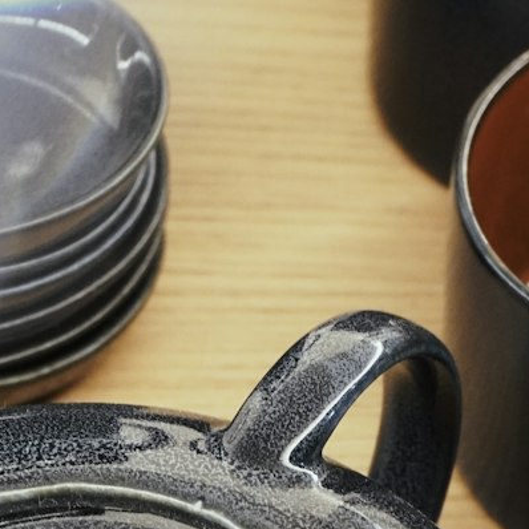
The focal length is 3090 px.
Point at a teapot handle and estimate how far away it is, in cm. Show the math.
Location: (334, 390)
Edges: (238, 410), (457, 406)
Size in the image = sqrt((457 - 238)^2 + (410 - 406)^2) = 219 px
Real size ≈ 4.2 cm
Depth = focal length * real size / size in the image = 3090 * 4.2 / 219 = 59.3 cm
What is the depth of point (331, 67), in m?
0.821
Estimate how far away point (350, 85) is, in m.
0.816
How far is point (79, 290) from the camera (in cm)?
70.9
